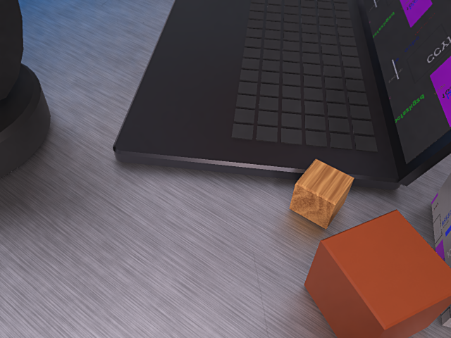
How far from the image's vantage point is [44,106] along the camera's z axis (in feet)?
1.052

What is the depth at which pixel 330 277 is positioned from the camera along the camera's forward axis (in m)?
0.215

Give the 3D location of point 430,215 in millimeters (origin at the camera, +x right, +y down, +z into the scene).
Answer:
(144, 32, 289)

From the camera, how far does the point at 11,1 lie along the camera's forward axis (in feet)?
0.941

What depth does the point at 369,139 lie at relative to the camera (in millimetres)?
321

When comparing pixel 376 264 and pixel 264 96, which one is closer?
pixel 376 264

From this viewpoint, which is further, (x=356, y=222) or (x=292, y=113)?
(x=292, y=113)

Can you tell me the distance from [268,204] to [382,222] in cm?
8.8

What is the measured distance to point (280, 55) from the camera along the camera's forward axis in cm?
40.0

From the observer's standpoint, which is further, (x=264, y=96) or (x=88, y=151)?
(x=264, y=96)

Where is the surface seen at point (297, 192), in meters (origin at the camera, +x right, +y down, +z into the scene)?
(0.047, 0.016, 0.271)

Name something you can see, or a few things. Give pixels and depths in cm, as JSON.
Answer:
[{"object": "cube", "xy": [320, 193], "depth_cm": 26.2}, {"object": "laptop", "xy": [297, 89], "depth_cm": 36.1}]

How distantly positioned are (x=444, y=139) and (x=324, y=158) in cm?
7.9

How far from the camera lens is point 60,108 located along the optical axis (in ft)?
1.156

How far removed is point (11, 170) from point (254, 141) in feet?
0.585

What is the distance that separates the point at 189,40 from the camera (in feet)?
1.352

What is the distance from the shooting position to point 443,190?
0.911 feet

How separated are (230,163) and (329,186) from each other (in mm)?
74
